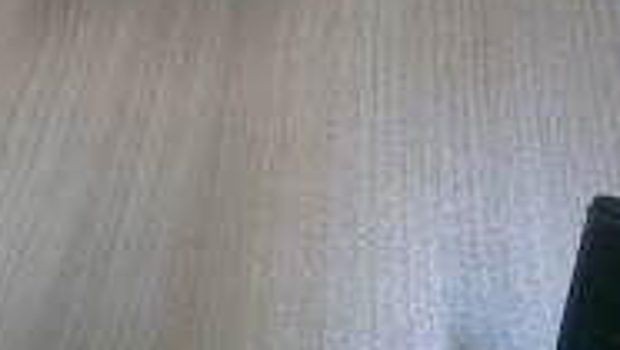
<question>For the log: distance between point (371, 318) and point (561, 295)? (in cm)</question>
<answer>Approximately 3.0 centimeters.</answer>
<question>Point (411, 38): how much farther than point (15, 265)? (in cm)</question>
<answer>Approximately 3.4 centimeters.</answer>
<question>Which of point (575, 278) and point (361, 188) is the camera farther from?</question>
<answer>I'd go with point (361, 188).</answer>
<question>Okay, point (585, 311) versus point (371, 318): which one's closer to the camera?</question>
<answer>Point (585, 311).</answer>
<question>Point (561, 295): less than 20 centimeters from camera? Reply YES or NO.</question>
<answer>YES</answer>
